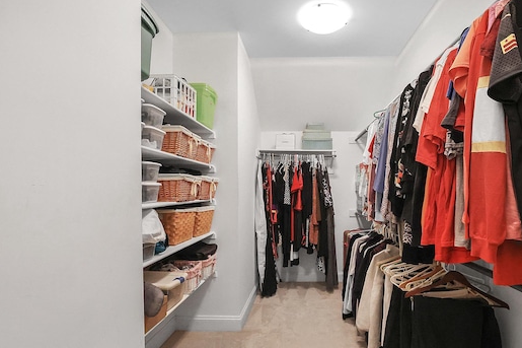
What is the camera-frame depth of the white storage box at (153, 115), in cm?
147.7
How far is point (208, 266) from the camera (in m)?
2.061
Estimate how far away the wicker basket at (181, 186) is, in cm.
162.0
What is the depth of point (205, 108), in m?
2.039
